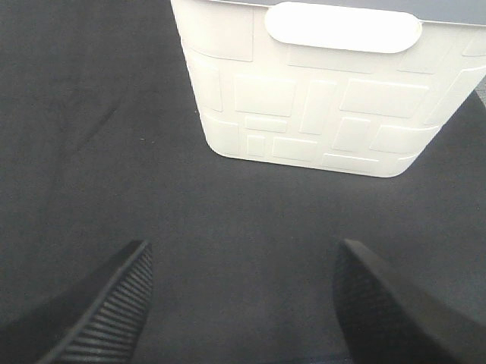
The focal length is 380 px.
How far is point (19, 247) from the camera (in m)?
0.343
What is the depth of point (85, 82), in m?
0.457
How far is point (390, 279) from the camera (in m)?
0.088
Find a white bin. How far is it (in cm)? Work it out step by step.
Pixel: (334, 90)
Edge pixels: (189, 76), (464, 101)
Apparent size = sqrt((464 - 189)**2 + (101 - 76)**2) = 276 px
True size ~ 20.4 cm
Distance from the camera = focal length * true size / apparent size = 380 * 20.4 / 276 = 28.1 cm
